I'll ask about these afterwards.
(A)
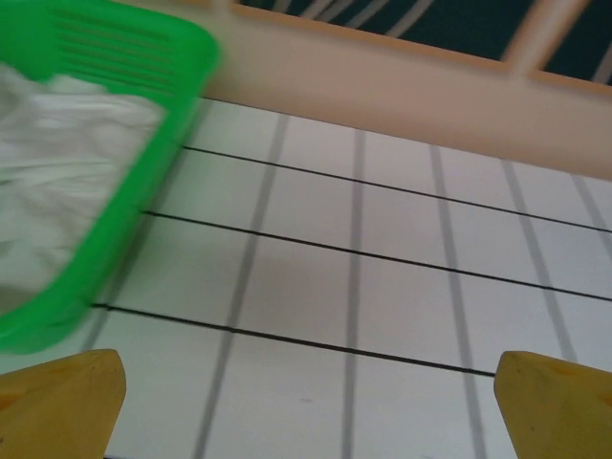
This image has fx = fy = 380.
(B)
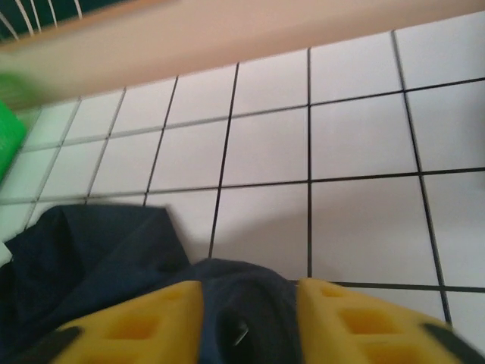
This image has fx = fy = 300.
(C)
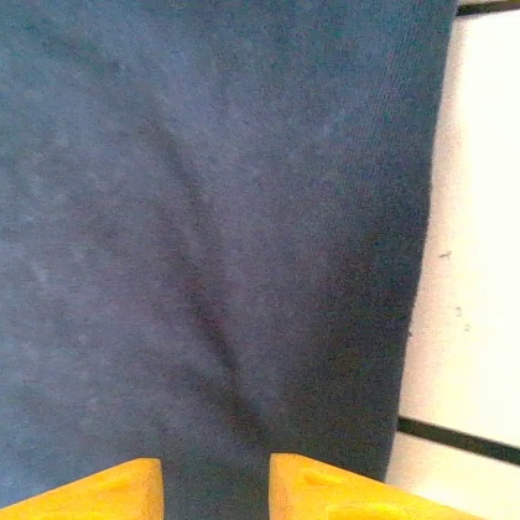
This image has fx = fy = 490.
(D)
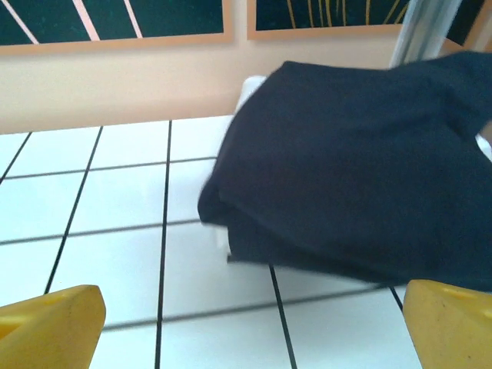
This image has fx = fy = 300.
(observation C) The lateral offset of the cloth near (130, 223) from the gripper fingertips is 2.6 centimetres to the left.
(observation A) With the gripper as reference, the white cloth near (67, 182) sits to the left.
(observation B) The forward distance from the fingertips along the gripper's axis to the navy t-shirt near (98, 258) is 19.8 centimetres.
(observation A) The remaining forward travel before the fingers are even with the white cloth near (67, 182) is 23.1 centimetres.
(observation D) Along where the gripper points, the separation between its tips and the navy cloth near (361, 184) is 12.1 centimetres.
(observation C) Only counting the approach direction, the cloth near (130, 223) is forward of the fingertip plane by 8.8 centimetres.
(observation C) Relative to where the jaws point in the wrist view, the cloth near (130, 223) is 2.4 centimetres up.
